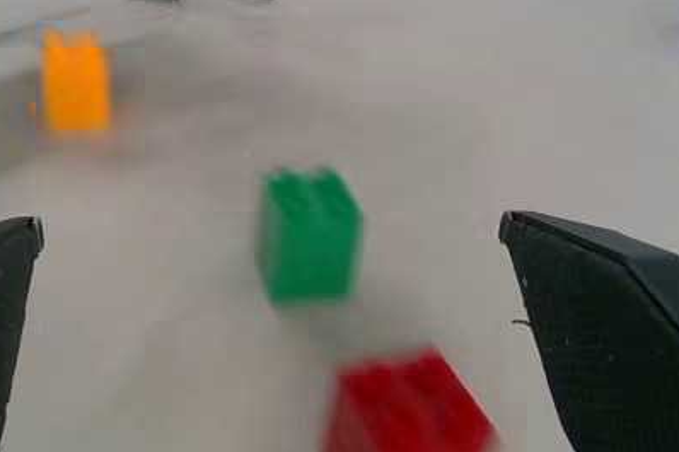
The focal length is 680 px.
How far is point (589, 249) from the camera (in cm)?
8.2
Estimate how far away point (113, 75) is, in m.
0.408
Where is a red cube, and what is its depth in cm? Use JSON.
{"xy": [405, 444], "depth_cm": 15.9}
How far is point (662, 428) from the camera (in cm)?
6.7
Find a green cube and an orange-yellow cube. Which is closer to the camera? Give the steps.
Green cube: pixel (309, 232), depth ≈ 23.6 cm
Orange-yellow cube: pixel (75, 82), depth ≈ 33.8 cm
Depths: 23.6 < 33.8
Closer: green cube
